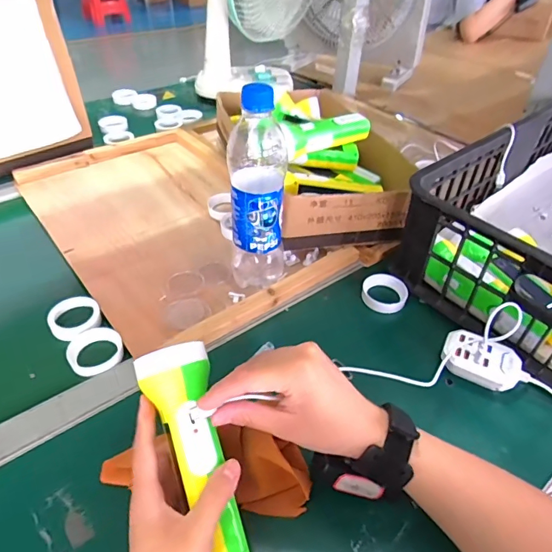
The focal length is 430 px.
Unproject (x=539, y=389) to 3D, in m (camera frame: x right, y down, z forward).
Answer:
(0.271, 0.116, 0.439)

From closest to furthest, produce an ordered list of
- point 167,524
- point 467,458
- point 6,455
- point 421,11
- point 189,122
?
1. point 167,524
2. point 467,458
3. point 6,455
4. point 189,122
5. point 421,11

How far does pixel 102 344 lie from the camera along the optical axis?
0.479m

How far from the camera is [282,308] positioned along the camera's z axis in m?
0.524

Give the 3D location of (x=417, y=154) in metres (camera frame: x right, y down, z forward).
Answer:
(0.280, -0.242, 0.852)

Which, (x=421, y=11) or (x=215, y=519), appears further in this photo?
(x=421, y=11)

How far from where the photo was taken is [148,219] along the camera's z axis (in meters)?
0.649

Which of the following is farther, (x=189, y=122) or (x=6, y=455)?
(x=189, y=122)

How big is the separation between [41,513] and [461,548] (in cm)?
32.3

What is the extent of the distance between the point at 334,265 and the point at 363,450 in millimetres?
298

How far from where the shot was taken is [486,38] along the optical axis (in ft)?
4.963

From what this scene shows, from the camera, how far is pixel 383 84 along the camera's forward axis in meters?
1.104

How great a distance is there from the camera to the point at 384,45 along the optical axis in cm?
108.9

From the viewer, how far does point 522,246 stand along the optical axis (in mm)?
403

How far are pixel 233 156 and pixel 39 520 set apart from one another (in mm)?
357

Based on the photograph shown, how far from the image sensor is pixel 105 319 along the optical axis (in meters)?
0.503

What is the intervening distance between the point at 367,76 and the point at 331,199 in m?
0.822

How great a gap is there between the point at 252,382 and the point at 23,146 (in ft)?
2.143

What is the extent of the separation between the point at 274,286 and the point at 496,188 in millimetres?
377

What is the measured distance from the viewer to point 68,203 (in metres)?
0.675

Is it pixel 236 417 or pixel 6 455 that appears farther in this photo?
pixel 6 455

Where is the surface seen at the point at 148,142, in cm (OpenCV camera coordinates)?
(-23.9, -25.2, 82.3)

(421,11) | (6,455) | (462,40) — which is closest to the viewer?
(6,455)
